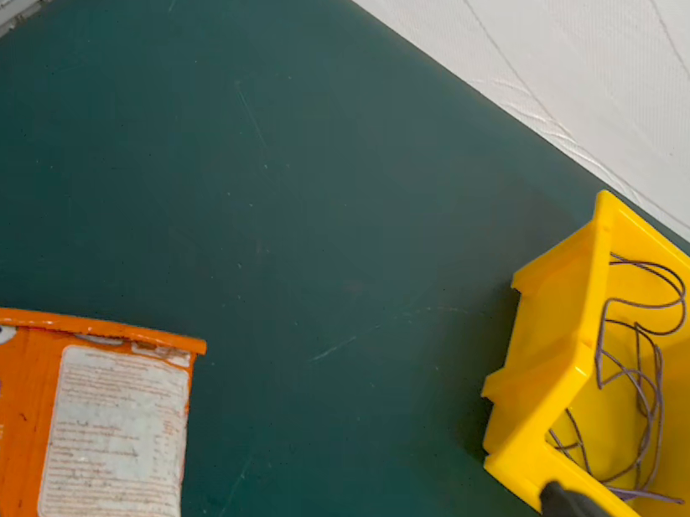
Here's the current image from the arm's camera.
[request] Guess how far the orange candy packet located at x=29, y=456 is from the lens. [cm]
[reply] 19.8 cm
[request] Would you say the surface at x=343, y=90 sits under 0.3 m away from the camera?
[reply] no
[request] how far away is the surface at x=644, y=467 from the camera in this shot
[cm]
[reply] 37.2 cm
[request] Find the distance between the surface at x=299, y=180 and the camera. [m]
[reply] 0.363 m
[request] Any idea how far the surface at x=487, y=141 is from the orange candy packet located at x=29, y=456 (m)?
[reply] 0.405 m
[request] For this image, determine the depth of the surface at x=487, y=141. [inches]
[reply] 19.3 in
